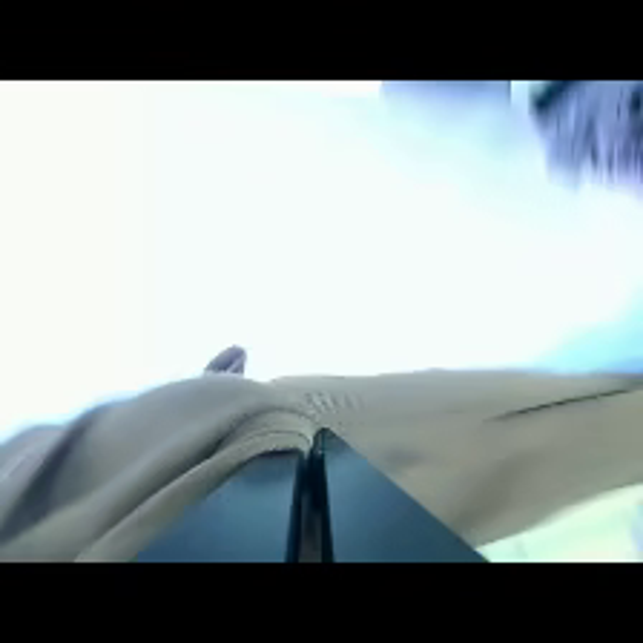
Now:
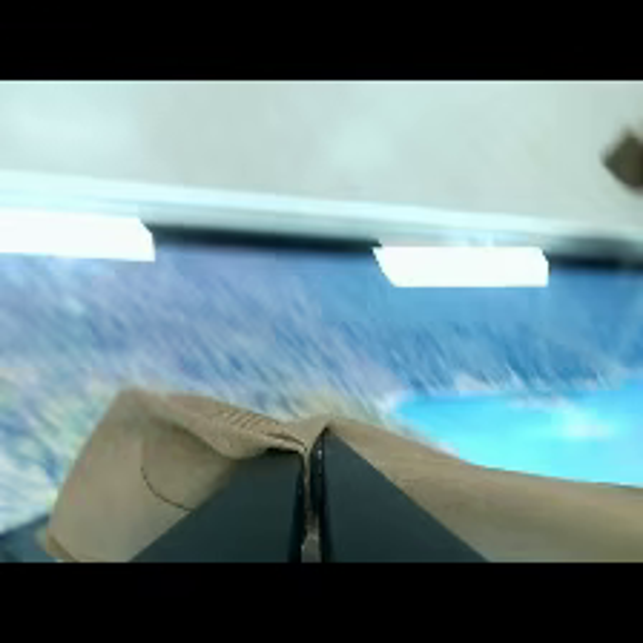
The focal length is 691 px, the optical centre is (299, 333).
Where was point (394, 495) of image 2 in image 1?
on the gripper
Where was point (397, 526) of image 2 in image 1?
on the gripper
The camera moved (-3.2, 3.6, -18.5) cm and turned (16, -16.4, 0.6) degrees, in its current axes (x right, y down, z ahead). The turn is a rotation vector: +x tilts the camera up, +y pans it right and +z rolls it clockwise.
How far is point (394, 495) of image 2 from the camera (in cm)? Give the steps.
Match in image 1: it moves with the camera, so can't triangulate
Depth by eye: about 12.0 cm
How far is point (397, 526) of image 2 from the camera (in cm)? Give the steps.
Match in image 1: it moves with the camera, so can't triangulate
Depth by eye: about 10.7 cm
